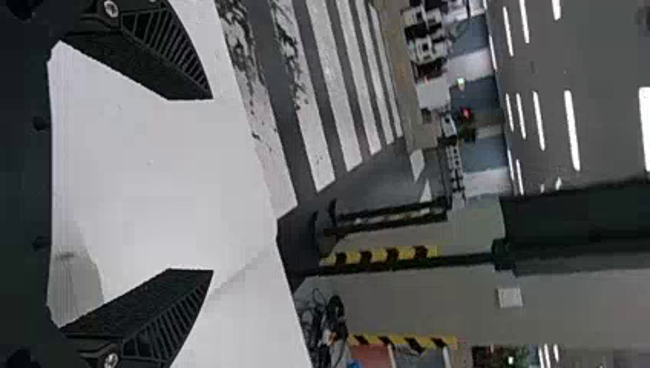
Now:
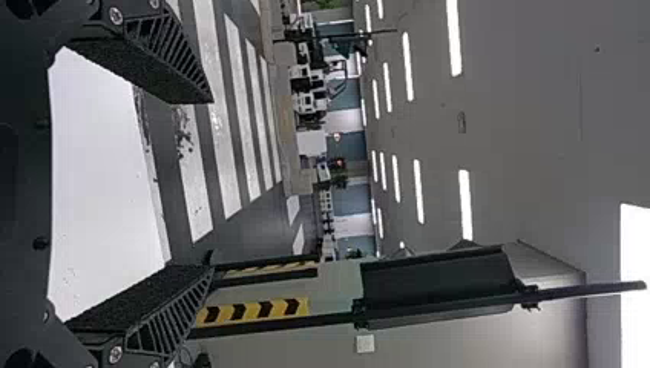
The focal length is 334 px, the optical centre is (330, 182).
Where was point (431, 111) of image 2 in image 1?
[589, 22]
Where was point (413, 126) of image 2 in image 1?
[561, 51]
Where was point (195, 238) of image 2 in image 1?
[319, 187]
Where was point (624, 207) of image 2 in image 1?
out of view
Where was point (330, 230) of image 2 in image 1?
[459, 188]
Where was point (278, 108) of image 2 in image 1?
[393, 59]
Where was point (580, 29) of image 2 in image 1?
out of view
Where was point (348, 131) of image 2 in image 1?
[475, 78]
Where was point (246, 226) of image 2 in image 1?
[368, 178]
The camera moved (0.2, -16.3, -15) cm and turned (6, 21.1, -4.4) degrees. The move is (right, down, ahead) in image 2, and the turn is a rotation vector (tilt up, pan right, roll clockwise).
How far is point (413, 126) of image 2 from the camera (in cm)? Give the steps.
Match in image 1: (561, 51)
Lens distortion: small
With the camera's turn undone = (561, 51) rotated by (-6, -21.1, 4.4) degrees = (413, 117)
Disparity in y = 117 - 126 = -9 px, too small to triangulate
Depth: about 653.5 cm
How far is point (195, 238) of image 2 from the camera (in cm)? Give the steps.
Match in image 1: (319, 187)
Lens distortion: small
With the camera's turn undone = (319, 187) rotated by (-6, -21.1, 4.4) degrees = (186, 218)
Disparity in y = 218 - 238 = -20 px
Pixels from centre = 218 - 182 = 36 px
Depth = (focal length * move down - pixels from centre * move ahead) / disparity = (334 * (-16.3) - 36 * (-15)) / (-20) = (-5444.2 - (-540)) / (-20) = -4904.2 / (-20) = 245.2 cm
